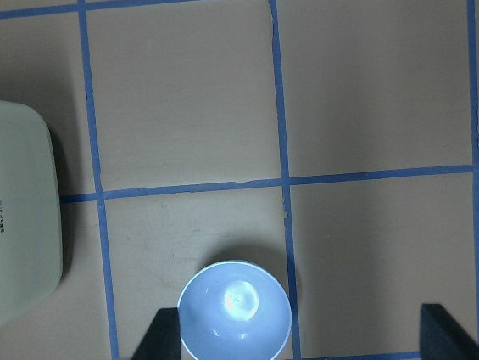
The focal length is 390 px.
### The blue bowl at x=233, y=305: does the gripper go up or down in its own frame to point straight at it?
down

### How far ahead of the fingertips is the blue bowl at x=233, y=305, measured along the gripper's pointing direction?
337 millimeters

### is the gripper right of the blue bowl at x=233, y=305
yep

